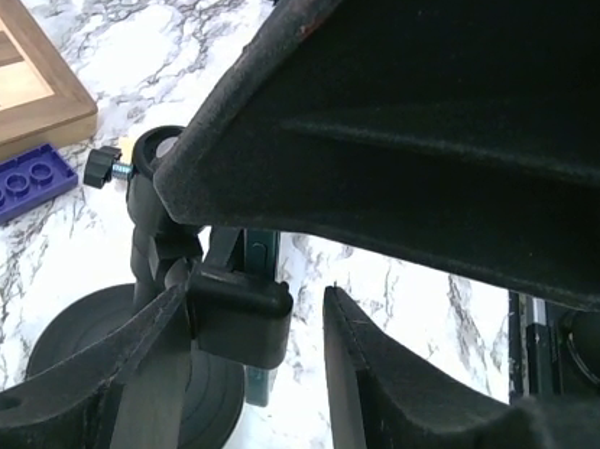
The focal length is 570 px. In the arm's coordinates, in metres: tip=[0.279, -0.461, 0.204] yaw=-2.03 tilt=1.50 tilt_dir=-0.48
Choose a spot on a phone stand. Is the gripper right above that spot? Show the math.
Phone stand: at (237, 309)
Going straight down, the gripper lands at: (257, 301)
Error right in the picture ≈ -0.009 m
Error up in the picture ≈ -0.010 m
Picture right, in the arm's axes = (cos(yaw), sin(yaw)) = (cos(-2.03), sin(-2.03)) = (-0.443, -0.896)
Picture up, in the arm's axes = (-sin(yaw), cos(yaw)) = (0.896, -0.443)
Move = error right × picture right + error up × picture up = -0.009 × (-0.443, -0.896) + (-0.010) × (0.896, -0.443) = (-0.005, 0.012) m
New position = tip + move = (0.279, -0.461) + (-0.005, 0.012) = (0.274, -0.449) m
Length of the move = √((-0.005)² + 0.012²) = 0.013 m
Lined up (within 0.02 m)? 0.013 < 0.02, so yes
